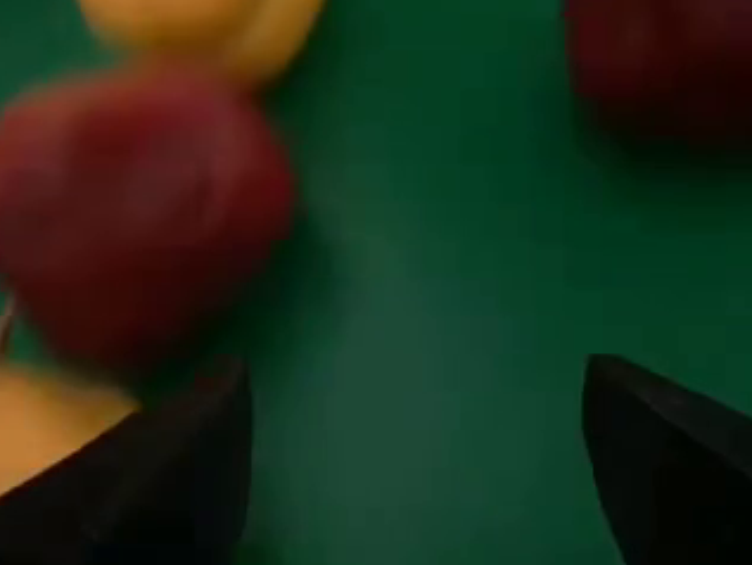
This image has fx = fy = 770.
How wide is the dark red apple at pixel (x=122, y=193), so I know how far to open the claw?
Around 3 inches.
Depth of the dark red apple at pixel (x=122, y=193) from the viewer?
Around 7 inches.
